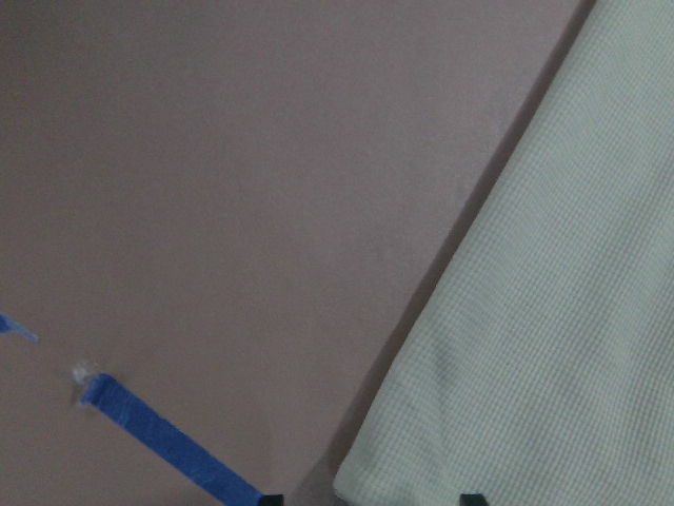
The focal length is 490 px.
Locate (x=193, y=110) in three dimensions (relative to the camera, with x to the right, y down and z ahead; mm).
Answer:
(-46, -47, 158)

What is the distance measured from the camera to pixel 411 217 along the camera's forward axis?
175 mm

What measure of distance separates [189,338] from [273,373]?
0.099 feet

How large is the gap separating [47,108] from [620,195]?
8.15 inches

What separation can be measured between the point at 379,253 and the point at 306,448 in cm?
7.2

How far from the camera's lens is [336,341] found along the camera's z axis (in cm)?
17.0

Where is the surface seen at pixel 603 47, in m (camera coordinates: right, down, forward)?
(0.105, -0.082, 0.192)

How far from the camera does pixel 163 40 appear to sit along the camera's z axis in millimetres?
155

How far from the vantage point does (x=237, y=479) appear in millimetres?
162

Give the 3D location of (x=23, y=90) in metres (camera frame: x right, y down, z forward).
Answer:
(-0.094, -0.050, 0.146)

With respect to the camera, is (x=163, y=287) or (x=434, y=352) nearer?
(x=163, y=287)

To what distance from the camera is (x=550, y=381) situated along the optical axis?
188mm

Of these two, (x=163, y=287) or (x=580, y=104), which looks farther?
(x=580, y=104)

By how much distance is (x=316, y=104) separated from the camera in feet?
0.55

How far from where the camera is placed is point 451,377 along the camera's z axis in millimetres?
178

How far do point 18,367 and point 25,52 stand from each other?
9.5 centimetres

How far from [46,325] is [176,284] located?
39 mm

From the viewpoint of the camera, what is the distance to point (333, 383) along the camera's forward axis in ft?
0.56

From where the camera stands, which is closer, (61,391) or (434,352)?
(61,391)

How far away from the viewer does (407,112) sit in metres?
0.17

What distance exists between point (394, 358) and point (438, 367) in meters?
0.02
